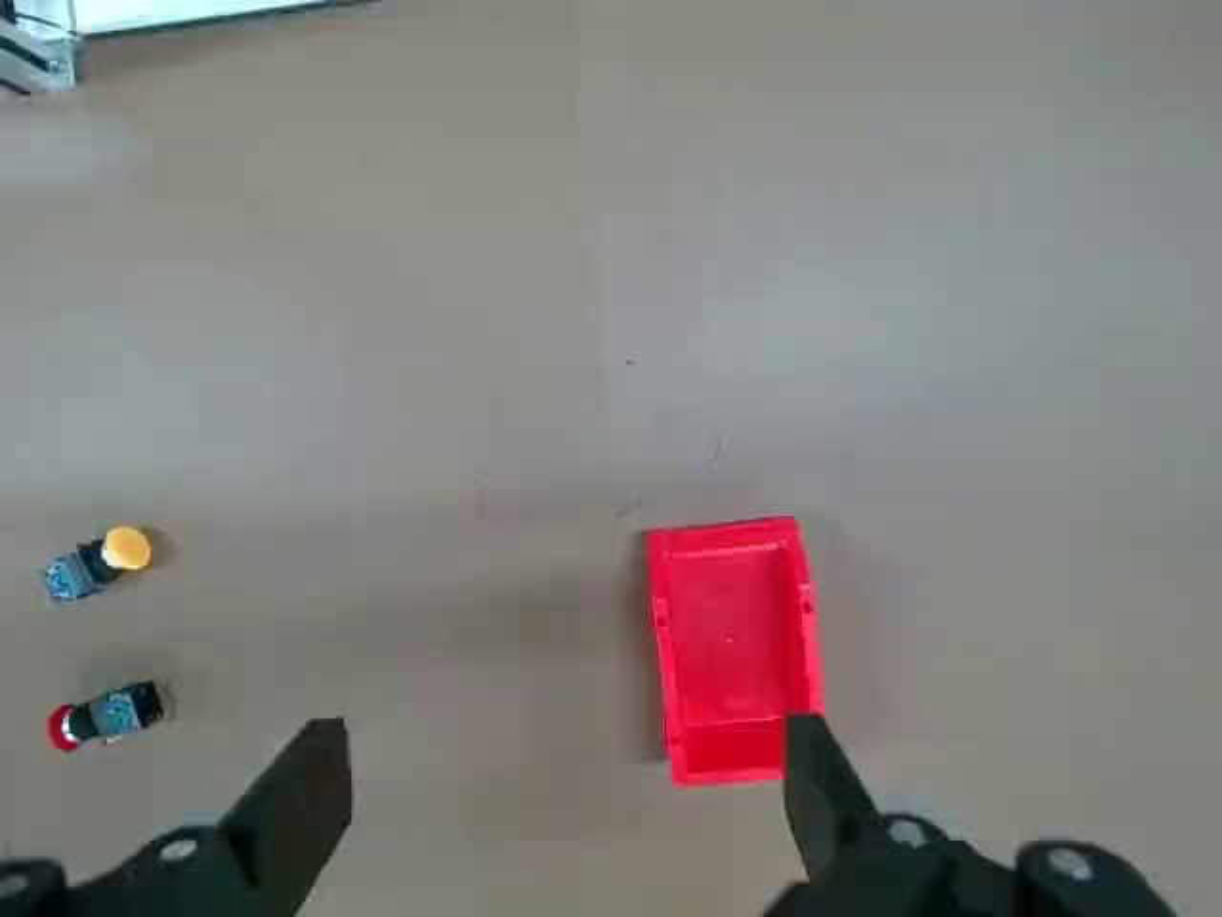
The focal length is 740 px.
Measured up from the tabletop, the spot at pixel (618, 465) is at zero centimetres.
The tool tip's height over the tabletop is forty-four centimetres.
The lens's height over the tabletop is fifty-nine centimetres.
